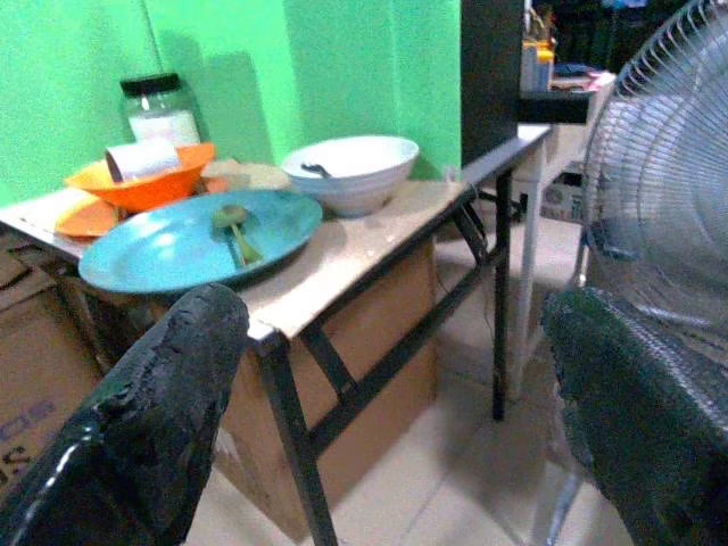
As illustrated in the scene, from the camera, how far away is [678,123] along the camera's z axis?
485 millimetres

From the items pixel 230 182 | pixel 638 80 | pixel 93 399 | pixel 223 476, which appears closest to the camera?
pixel 93 399

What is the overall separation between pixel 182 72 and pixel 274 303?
0.59m

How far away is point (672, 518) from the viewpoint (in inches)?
2.48

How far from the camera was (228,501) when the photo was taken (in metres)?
0.94

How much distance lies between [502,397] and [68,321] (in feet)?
2.90

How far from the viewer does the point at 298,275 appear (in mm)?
408

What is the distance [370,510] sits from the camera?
89.6 cm

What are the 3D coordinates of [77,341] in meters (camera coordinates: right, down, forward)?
(-0.538, 0.142, 0.869)

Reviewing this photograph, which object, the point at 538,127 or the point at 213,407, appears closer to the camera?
the point at 213,407

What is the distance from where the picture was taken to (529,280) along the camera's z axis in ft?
3.11

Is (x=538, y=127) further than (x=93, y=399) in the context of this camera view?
Yes

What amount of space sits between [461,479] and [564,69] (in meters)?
0.89

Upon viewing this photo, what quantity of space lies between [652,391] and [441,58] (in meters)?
0.50

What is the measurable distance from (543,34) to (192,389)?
958mm

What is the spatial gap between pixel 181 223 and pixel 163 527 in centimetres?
47.8

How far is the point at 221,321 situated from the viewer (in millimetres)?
88

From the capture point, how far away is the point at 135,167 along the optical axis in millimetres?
558

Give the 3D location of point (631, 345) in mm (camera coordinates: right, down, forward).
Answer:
(42, 12, 71)

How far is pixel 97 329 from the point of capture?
104.0cm

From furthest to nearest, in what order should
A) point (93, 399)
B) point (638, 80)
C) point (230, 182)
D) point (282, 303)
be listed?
point (230, 182)
point (638, 80)
point (282, 303)
point (93, 399)

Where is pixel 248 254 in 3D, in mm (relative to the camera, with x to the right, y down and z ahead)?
(-100, -11, 406)

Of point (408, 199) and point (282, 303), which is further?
point (408, 199)
